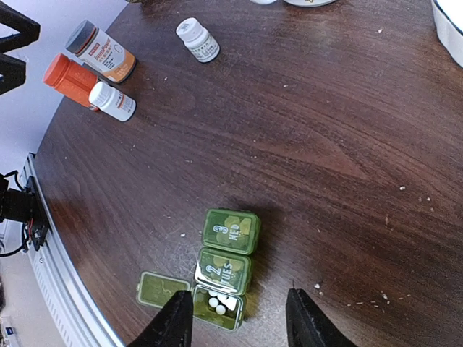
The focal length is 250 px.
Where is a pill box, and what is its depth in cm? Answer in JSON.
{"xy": [230, 230], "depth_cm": 16.5}
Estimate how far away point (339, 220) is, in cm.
15.8
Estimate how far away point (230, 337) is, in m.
0.165
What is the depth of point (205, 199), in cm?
21.1
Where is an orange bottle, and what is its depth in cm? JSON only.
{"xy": [69, 79], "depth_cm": 28.1}
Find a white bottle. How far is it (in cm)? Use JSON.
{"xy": [105, 97], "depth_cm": 26.0}
